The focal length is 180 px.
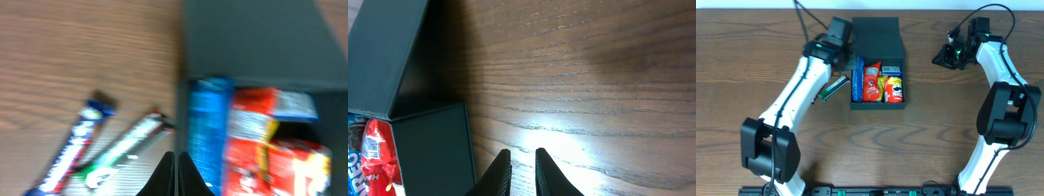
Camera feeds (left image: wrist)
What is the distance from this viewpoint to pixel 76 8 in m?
0.228

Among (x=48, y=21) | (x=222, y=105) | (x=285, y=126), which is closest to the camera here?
(x=222, y=105)

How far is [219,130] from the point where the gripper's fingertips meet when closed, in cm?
8.5

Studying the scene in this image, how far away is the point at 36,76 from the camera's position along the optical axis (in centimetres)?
22.2

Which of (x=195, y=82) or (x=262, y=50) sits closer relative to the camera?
(x=195, y=82)

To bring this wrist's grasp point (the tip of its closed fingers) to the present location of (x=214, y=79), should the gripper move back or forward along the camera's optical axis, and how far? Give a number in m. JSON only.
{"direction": "forward", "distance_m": 0.073}

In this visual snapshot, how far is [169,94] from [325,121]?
206 mm

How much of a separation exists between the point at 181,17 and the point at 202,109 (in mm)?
148

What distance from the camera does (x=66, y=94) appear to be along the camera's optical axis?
22.7cm

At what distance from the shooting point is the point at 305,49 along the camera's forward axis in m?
0.202

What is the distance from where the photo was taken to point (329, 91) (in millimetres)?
217

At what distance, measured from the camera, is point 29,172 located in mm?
222

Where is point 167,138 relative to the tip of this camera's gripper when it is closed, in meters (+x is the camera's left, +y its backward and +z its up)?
(0.010, -0.151, -0.022)

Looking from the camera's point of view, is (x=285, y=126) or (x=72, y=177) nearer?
(x=72, y=177)

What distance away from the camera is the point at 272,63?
0.189 meters

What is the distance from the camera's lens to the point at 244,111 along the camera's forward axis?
0.200 metres

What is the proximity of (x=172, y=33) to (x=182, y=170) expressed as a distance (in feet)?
0.694

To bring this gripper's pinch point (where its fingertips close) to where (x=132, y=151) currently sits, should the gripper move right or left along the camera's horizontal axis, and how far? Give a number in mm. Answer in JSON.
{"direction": "left", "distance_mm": 53}

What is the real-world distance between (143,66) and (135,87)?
0.101 ft

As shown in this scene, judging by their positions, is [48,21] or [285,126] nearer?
[48,21]

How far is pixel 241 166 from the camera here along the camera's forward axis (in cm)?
19.2

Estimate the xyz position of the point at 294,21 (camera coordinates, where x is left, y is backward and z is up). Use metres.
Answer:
(-0.151, -0.222, 0.098)

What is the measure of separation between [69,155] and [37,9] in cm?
18.8

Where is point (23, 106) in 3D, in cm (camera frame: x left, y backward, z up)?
(19.1, -22.1, -1.0)

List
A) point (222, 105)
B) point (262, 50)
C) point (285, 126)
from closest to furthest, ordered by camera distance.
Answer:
point (222, 105)
point (262, 50)
point (285, 126)

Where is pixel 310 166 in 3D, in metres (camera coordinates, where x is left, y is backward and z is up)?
(-0.156, -0.201, -0.079)

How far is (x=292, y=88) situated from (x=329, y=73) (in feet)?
0.123
